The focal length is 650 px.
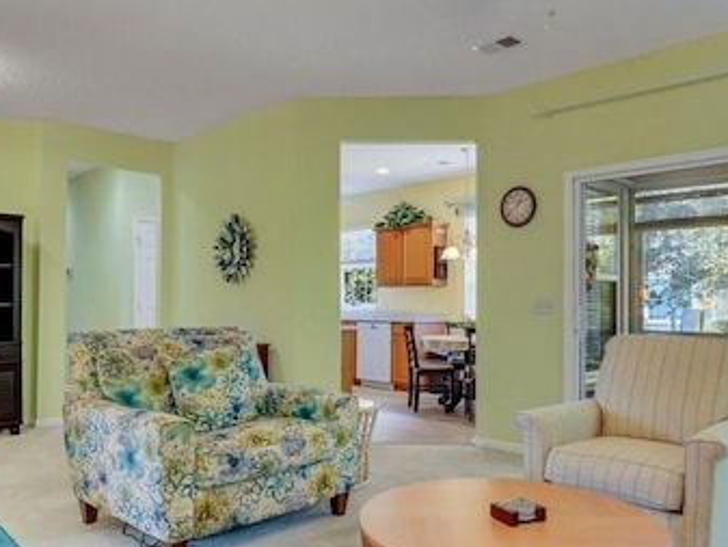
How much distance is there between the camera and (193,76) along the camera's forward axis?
468cm

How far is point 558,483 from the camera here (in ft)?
8.71

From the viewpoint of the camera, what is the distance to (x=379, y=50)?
4.15 metres

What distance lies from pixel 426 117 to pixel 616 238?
166 centimetres

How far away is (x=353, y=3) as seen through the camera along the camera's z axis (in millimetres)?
3530

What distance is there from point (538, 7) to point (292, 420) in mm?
2555

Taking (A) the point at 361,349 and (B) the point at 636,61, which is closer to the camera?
(B) the point at 636,61

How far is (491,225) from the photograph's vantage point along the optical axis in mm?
4949

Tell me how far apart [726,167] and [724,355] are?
156 centimetres

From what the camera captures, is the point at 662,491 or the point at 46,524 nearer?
the point at 662,491

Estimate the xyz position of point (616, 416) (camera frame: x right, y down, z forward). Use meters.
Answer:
(1.21, 0.69, 3.08)

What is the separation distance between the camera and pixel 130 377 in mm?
3156

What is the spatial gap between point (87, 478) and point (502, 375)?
9.73ft

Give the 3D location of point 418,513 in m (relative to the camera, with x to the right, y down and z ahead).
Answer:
(0.17, 0.77, 2.01)

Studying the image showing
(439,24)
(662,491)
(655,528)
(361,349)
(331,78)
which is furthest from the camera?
(361,349)

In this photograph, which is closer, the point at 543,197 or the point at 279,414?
the point at 279,414

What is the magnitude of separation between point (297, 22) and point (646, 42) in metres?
2.10

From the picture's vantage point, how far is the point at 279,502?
9.54 feet

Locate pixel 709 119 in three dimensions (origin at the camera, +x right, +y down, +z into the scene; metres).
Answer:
(2.05, -0.90, 3.94)

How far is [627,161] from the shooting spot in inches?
168

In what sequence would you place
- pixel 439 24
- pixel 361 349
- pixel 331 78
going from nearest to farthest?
pixel 439 24, pixel 331 78, pixel 361 349

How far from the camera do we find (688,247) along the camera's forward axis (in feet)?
13.6

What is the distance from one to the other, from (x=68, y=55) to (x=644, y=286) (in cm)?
409
